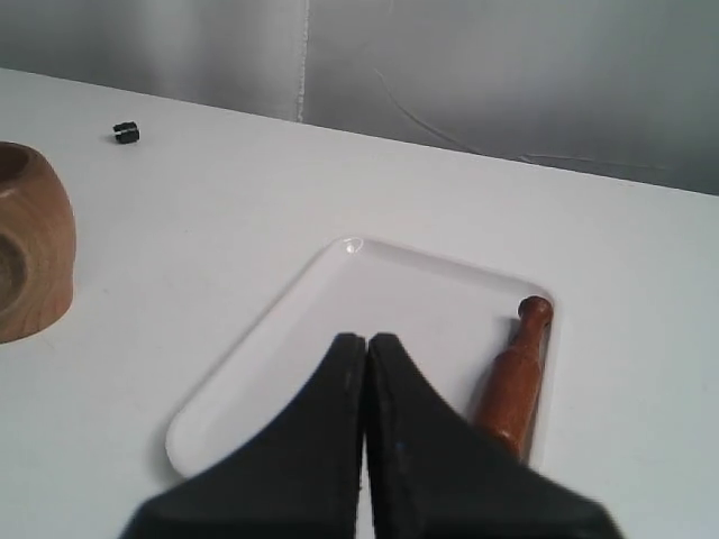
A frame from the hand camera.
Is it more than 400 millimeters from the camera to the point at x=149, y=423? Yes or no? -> no
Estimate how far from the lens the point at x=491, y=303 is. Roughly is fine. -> 439 millimeters
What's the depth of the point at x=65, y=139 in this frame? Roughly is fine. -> 651 millimeters
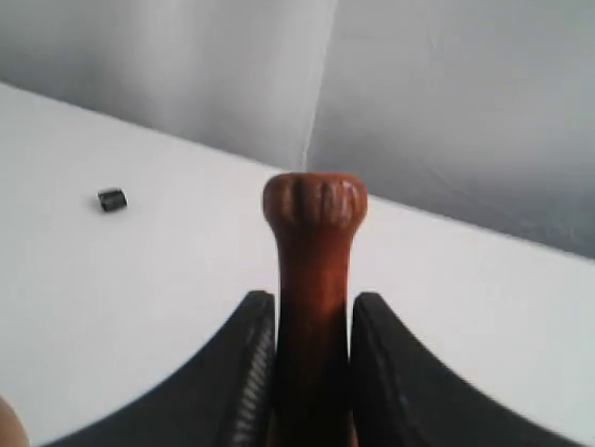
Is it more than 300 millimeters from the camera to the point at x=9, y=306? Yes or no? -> yes
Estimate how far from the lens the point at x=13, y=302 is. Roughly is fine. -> 453 millimeters
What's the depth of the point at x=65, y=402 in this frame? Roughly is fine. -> 384 millimeters
